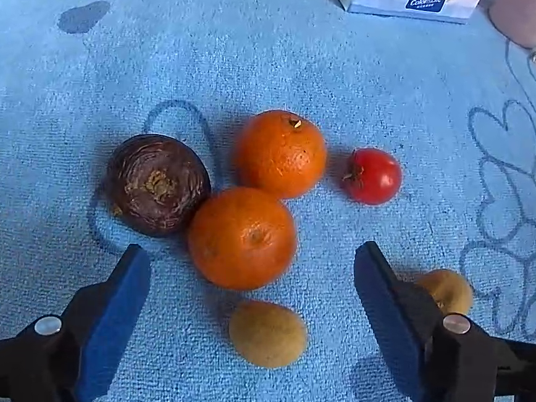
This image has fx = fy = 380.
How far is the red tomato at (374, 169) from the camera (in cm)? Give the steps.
Real span ≈ 2.6 cm
Edge pixels: (364, 204), (381, 150)
Span in the image = √((381 - 364)² + (204 - 150)²) = 57 px
Distance from the camera = focal length × real span / span in the image = 380 × 2.6 / 57 = 17.3 cm
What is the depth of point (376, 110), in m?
0.205
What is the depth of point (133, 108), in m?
0.179
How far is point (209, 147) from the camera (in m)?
0.176
